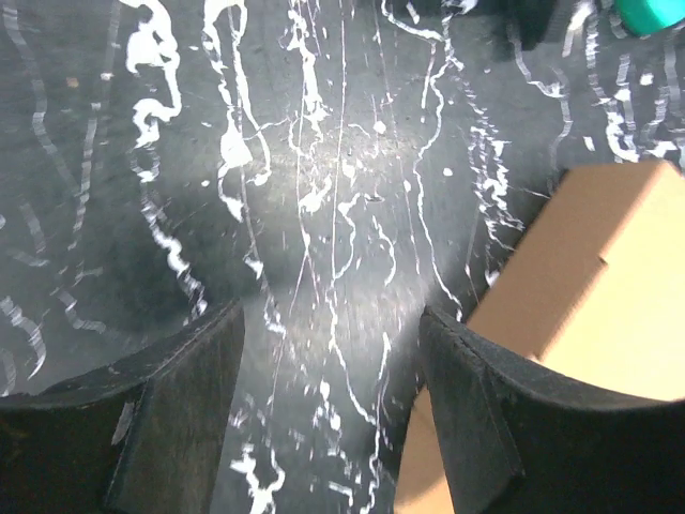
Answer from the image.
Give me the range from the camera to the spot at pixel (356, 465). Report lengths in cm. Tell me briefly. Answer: 26 cm, roughly.
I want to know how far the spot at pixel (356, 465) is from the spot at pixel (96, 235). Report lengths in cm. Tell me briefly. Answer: 20 cm
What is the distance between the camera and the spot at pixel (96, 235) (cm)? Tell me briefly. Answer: Approximately 21 cm.
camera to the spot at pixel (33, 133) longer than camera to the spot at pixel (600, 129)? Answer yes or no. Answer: no
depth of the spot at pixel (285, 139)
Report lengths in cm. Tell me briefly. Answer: Around 22 cm.
